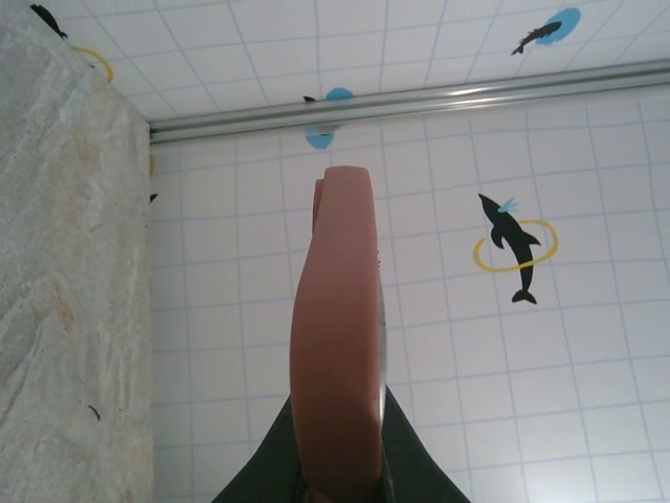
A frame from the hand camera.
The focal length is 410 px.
<question>What depth would a depth sensor at the camera report for the spot at (536, 83), in m? Roughly is fine. Digits only.</question>
<answer>0.66</answer>
<question>How much distance separates the camera from the spot at (344, 199), in m? Roughly is fine. Digits only.</question>
<answer>0.08</answer>
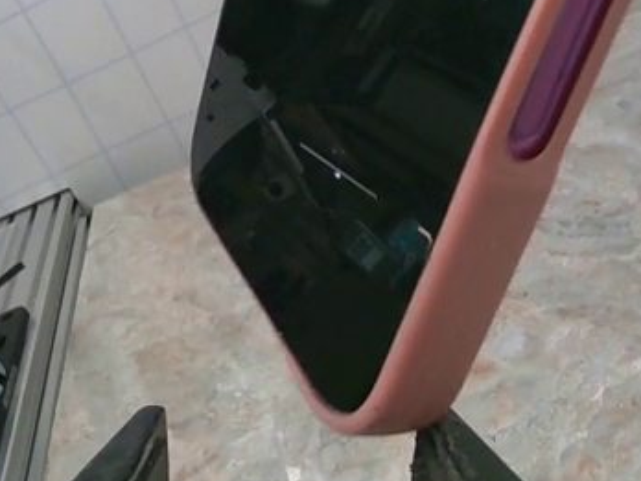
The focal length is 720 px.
<question>What depth would a depth sensor at the camera report for the spot at (303, 28), in m? Roughly is fine. Digits only.</question>
<answer>0.10</answer>
<question>How much distance separates the camera from the spot at (590, 83), in m? Roughly is fine. Digits only.</question>
<answer>0.07</answer>
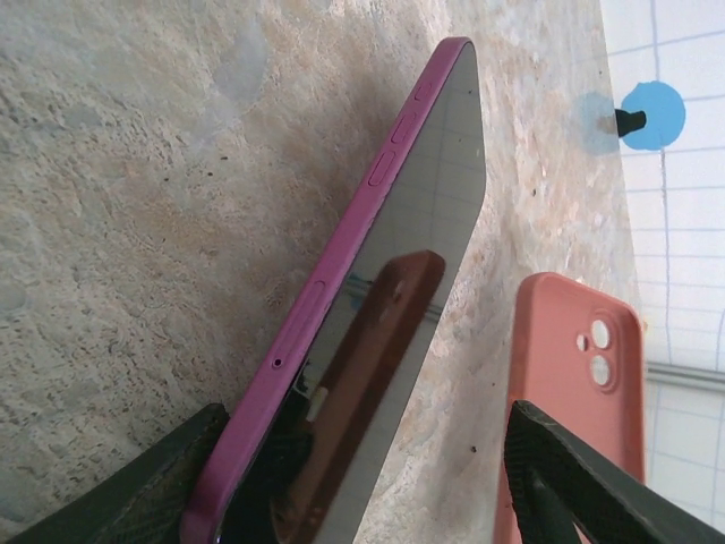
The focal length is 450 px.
<question>What depth would a depth sensor at the camera report for the spot at (137, 490), in m? Roughly is fine. Digits only.</question>
<answer>0.06</answer>
<question>How much distance separates the camera from the spot at (332, 149), in m? Roughly is fine. Digits only.</question>
<answer>0.12</answer>
